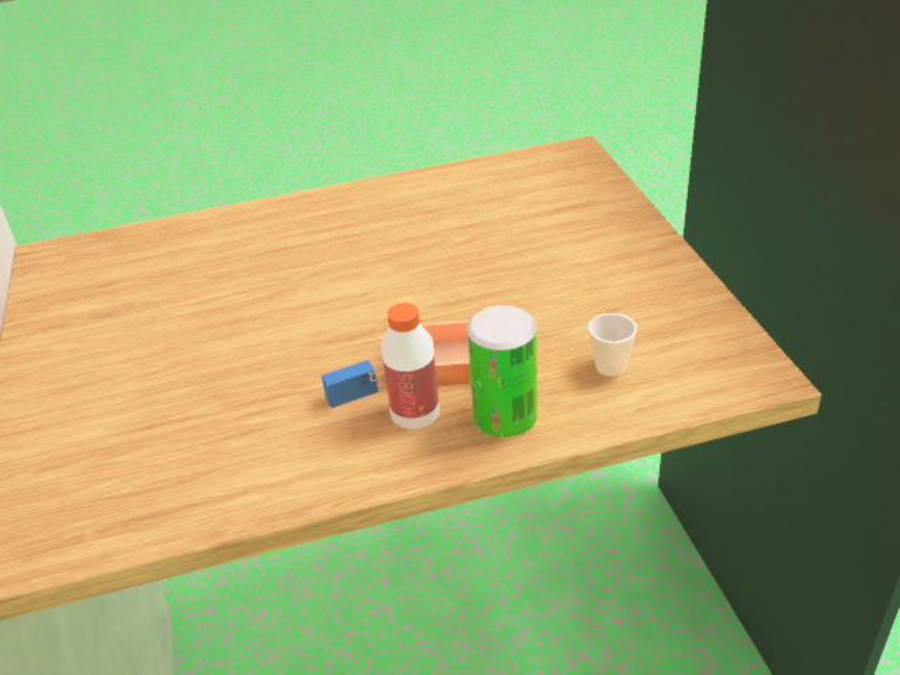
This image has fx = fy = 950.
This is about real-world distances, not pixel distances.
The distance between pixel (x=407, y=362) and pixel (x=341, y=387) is 0.109 meters.
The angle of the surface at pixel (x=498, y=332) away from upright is 90 degrees.
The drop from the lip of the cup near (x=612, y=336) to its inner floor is 0.051 meters.
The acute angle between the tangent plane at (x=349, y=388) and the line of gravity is 0 degrees.
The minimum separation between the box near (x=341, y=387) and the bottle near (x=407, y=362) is 0.026 meters.
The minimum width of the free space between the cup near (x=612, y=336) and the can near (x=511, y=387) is 0.079 meters.
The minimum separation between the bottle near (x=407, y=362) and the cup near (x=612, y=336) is 0.167 meters.
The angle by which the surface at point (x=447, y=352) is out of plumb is 90 degrees.
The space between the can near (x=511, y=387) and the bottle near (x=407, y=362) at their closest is 0.036 meters.
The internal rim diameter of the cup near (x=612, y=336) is 0.046 meters.
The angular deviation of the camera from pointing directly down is 51 degrees.
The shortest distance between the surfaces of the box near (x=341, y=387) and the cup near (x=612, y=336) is 0.227 meters.
